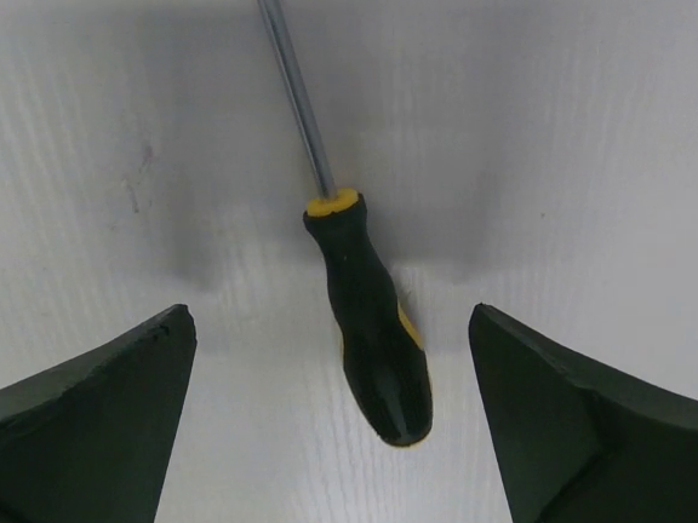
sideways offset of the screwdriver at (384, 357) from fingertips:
right: 1.6 cm
